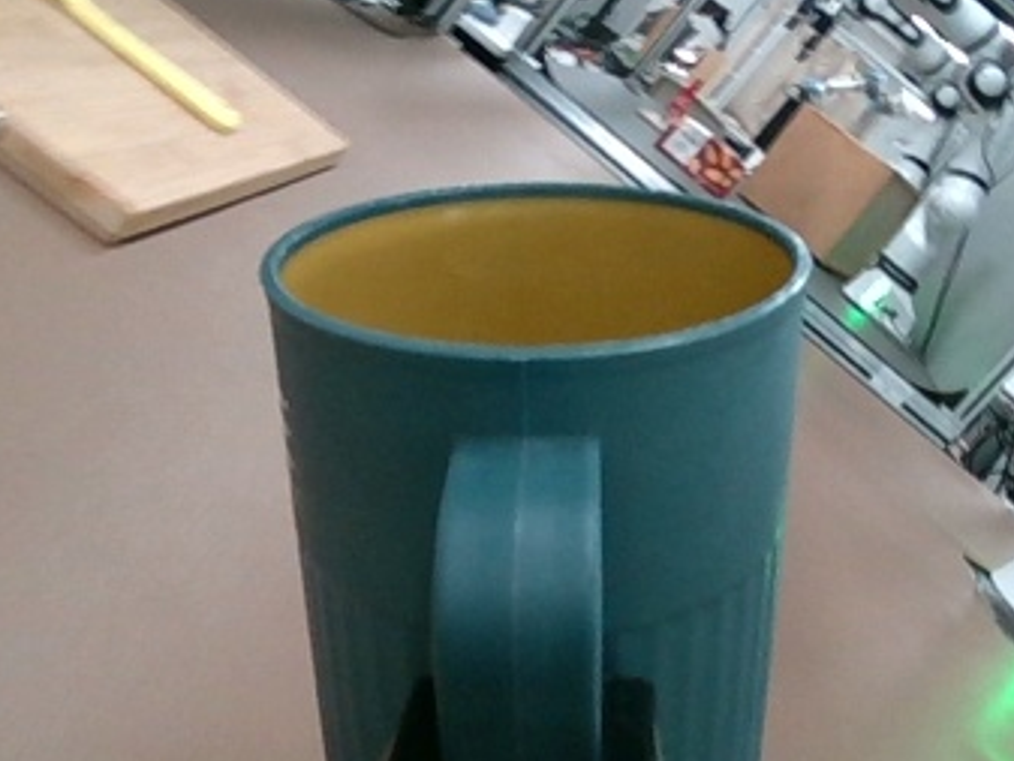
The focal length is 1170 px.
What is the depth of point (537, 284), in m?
0.214
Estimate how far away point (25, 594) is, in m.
0.285
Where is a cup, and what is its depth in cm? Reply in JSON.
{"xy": [537, 380], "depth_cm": 13.9}
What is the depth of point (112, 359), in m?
0.399
